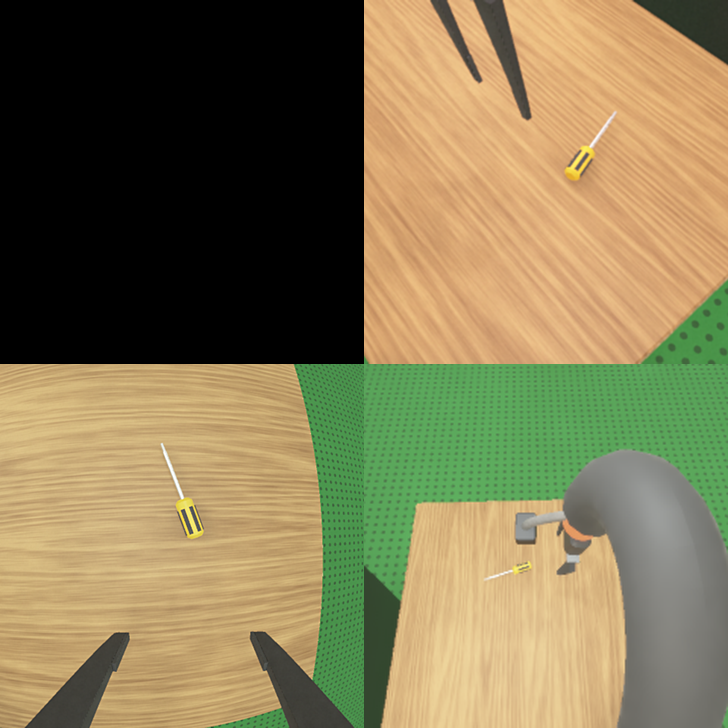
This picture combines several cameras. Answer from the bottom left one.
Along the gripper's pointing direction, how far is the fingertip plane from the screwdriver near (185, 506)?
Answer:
Looks like 131 millimeters.
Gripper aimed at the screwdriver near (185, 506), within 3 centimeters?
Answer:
no
